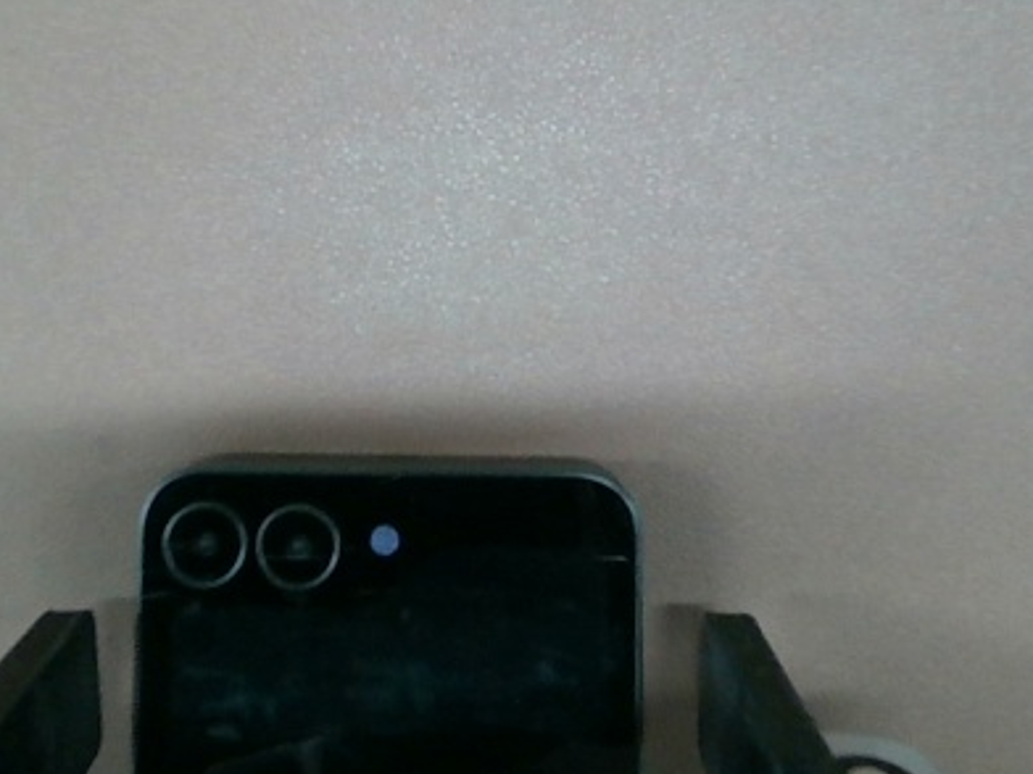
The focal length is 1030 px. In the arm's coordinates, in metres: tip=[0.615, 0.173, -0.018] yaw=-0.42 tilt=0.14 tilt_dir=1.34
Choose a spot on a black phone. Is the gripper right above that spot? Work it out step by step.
Black phone: pixel (388, 659)
Spot straight below the gripper: (400, 636)
Error right in the picture ≈ 0.000 m
Error up in the picture ≈ 0.004 m
Picture right, in the arm's axes = (cos(yaw), sin(yaw)) = (cos(-0.42), sin(-0.42)) = (0.913, -0.408)
Picture up, in the arm's axes = (-sin(yaw), cos(yaw)) = (0.408, 0.913)
Move = error right · picture right + error up · picture up = 0.000 · (0.913, -0.408) + 0.004 · (0.408, 0.913) = (0.002, 0.004) m
Target = tip + move = (0.615, 0.173) + (0.002, 0.004) = (0.617, 0.177) m
Length of the move = √(0.002² + 0.004²) = 0.004 m
Lined up (within 0.02 m)? 0.004 < 0.02, so yes
